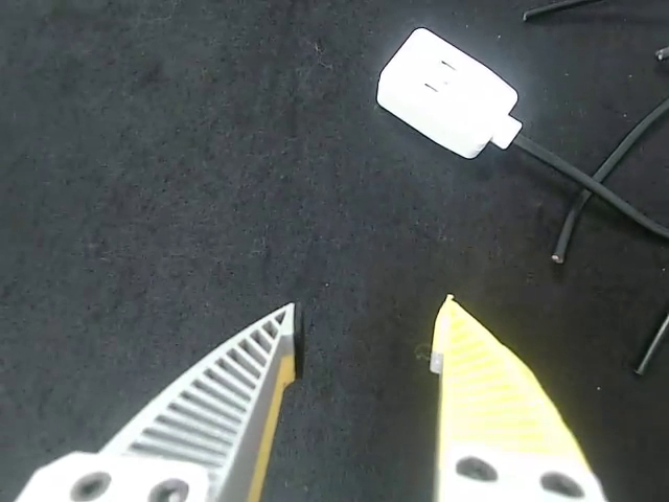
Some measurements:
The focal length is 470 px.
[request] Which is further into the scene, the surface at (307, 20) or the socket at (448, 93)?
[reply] That's the surface at (307, 20).
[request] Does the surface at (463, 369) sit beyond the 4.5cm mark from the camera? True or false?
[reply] True
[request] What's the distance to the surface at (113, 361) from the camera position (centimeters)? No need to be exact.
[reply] Close to 18cm.
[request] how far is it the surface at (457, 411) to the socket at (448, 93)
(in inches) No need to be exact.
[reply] Roughly 5in.
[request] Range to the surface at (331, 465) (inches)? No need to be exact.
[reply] It's 7in away.
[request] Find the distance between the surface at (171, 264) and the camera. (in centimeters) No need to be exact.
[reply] Maybe 19cm.
